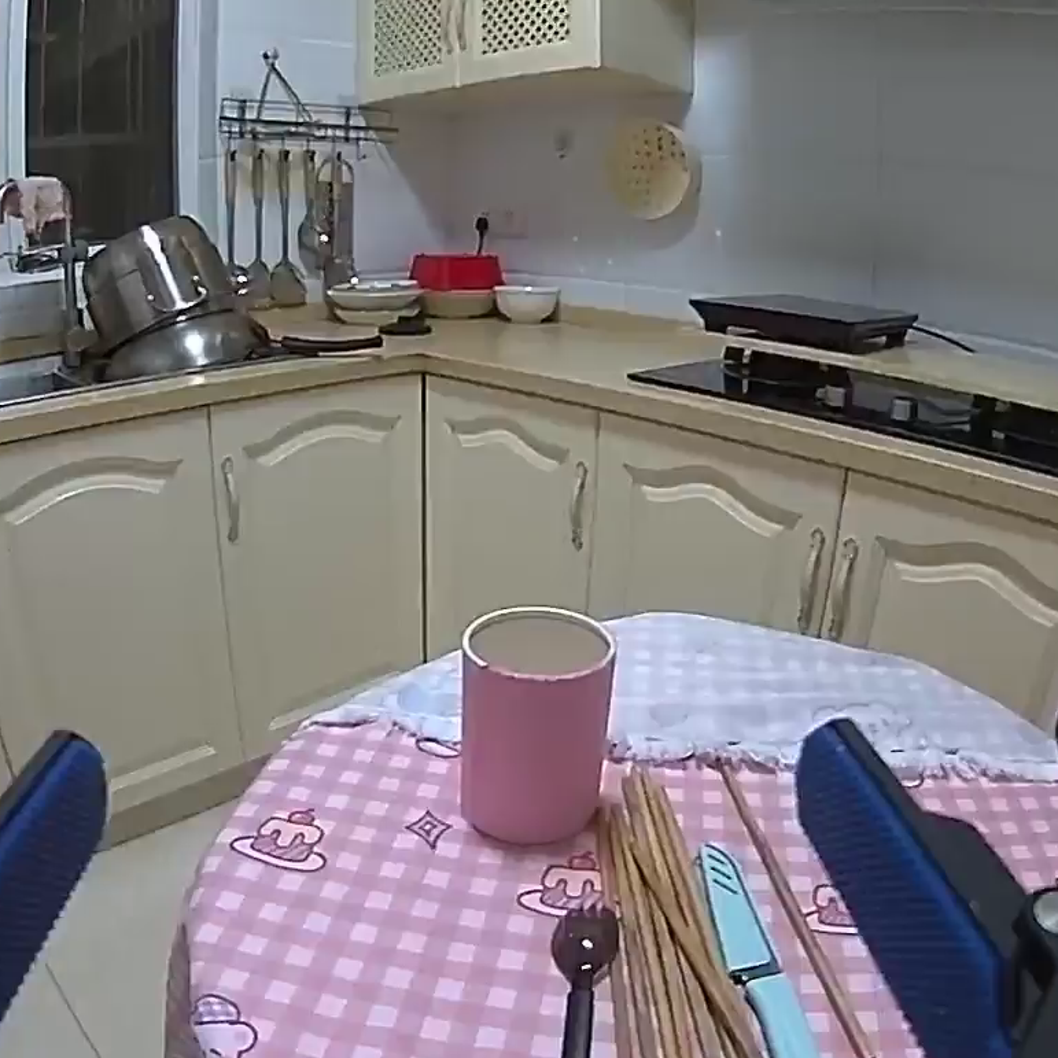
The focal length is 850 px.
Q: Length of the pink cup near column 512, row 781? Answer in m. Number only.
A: 0.133
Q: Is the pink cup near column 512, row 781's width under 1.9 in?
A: no
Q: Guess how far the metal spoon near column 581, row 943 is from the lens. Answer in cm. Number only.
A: 35.7
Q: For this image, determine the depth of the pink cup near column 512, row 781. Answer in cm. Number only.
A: 42.3
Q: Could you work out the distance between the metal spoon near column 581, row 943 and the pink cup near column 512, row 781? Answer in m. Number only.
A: 0.096
